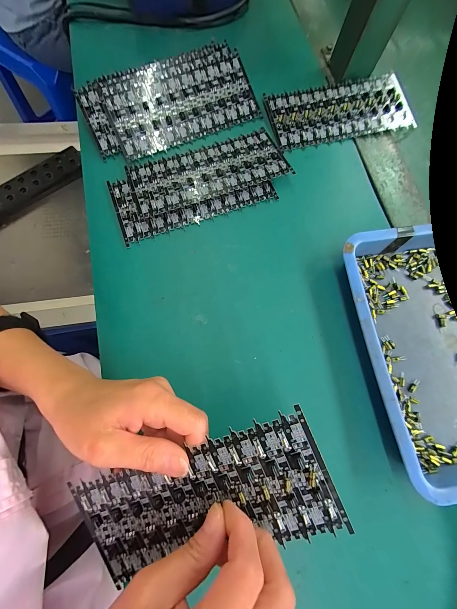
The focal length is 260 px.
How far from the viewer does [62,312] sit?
16.20 inches

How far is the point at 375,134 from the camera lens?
11.89 inches

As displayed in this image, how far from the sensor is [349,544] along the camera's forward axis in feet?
0.64

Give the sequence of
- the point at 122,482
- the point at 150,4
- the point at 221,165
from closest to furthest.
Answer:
the point at 122,482 → the point at 221,165 → the point at 150,4

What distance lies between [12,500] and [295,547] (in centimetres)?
19.9

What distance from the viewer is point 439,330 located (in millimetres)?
235

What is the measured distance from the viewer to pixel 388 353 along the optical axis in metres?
0.23

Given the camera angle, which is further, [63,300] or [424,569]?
[63,300]

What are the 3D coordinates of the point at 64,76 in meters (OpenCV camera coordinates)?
(-0.460, -0.640, 0.719)

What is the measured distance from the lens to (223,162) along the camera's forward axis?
0.28m

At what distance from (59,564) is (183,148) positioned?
1.428 ft

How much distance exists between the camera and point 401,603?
0.19 meters

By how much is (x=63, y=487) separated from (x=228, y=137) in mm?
412

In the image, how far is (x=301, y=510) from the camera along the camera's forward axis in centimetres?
15.2

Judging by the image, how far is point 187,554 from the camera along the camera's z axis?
0.13 metres

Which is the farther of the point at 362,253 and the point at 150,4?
the point at 150,4

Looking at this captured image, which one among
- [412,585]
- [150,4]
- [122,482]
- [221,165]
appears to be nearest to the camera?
[122,482]

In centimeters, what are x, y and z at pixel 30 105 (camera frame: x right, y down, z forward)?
(-72.3, -72.9, 93.4)

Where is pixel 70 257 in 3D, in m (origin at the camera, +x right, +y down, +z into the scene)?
(-0.290, -0.086, 0.469)

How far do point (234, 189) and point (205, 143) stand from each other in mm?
74

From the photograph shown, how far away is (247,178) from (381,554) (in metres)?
0.34

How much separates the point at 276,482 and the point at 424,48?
58.1cm
